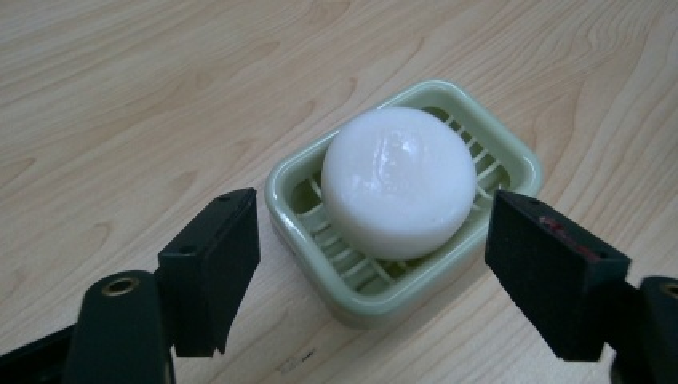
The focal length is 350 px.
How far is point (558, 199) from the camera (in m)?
0.20
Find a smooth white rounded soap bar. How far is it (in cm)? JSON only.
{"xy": [398, 172], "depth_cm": 14.0}
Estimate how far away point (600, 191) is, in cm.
20.0
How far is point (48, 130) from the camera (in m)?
0.20
